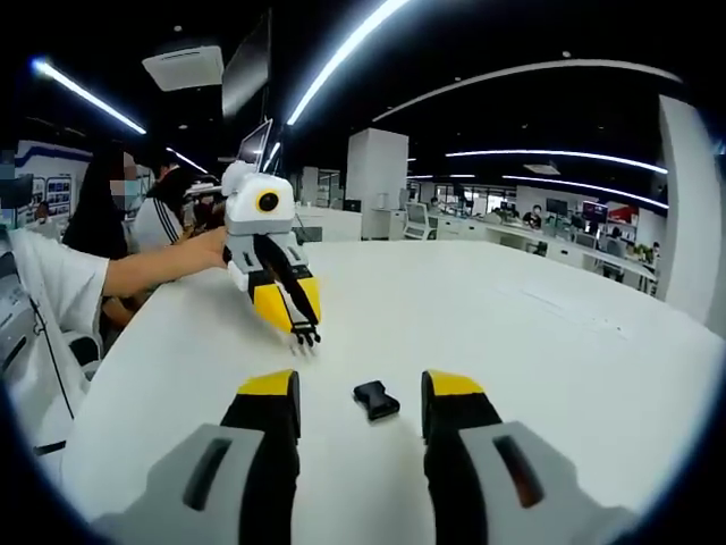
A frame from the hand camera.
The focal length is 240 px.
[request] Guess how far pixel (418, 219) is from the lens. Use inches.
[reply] about 129.5 inches
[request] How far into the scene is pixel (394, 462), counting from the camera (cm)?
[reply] about 10.1 centimeters
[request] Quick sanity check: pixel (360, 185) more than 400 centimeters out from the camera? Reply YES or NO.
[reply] YES
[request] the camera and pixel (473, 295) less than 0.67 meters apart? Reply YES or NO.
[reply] YES
